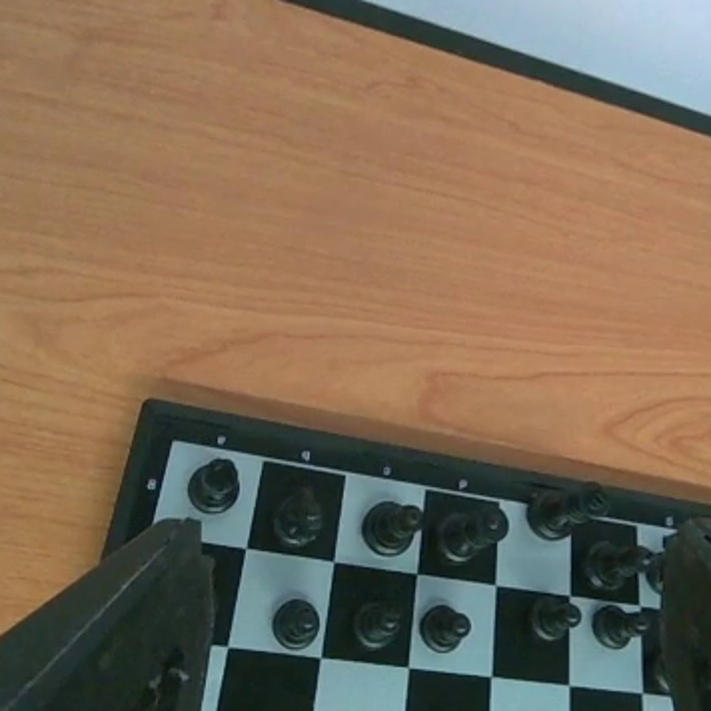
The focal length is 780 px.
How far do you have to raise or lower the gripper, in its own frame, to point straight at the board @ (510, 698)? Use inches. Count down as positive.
7.1
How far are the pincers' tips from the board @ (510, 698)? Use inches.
8.6
